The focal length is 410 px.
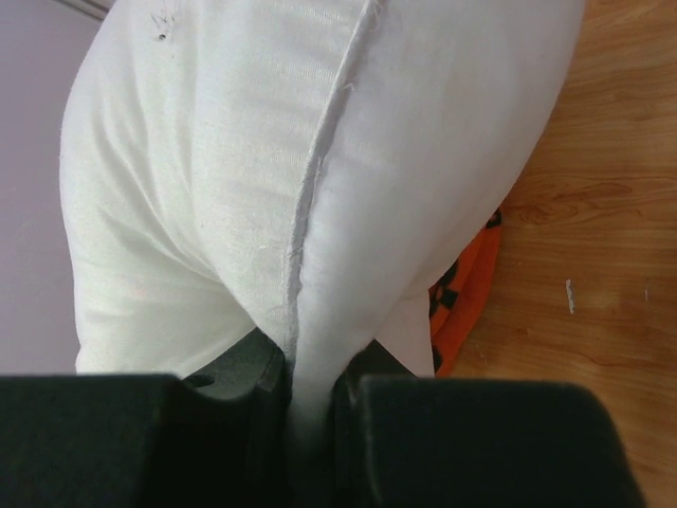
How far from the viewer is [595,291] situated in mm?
306

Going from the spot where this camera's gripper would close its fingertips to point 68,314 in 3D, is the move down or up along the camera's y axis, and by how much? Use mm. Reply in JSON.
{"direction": "down", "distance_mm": 100}

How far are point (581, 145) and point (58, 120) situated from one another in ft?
2.71

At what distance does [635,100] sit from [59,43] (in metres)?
0.87

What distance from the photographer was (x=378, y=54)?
0.294ft

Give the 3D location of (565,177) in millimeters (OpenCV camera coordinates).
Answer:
(188, -61, 334)

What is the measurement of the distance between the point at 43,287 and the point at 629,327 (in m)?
0.87

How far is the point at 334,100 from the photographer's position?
8.8 cm

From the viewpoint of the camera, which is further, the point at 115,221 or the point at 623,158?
the point at 623,158

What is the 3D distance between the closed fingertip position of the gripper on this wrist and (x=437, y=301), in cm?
20.6

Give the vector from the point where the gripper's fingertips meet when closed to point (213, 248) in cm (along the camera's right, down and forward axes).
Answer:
(-2.4, -2.0, -4.8)

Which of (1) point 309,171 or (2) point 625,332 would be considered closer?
(1) point 309,171

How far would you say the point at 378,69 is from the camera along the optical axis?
9.0 cm

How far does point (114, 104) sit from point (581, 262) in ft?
1.07

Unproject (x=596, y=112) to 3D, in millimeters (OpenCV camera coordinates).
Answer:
(208, -111, 325)

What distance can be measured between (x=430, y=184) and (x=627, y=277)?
273 mm

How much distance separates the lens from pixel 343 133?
8.9 cm

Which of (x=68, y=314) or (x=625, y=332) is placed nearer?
(x=625, y=332)

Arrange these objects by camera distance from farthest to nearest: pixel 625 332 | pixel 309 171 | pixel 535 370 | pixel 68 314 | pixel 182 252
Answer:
pixel 68 314 → pixel 535 370 → pixel 625 332 → pixel 182 252 → pixel 309 171

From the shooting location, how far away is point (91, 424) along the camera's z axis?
31mm

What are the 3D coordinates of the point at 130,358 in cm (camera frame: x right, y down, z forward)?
(-7.3, 3.8, 14.6)

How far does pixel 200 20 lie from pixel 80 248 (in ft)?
0.30

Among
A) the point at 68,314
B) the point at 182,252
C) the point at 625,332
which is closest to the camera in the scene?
the point at 182,252

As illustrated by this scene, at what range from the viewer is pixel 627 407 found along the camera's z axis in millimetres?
280

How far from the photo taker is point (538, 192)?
0.35m

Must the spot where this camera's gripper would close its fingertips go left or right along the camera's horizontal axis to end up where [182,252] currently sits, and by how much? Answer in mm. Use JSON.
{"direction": "left", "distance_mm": 39}

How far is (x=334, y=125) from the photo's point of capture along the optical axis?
0.09 metres
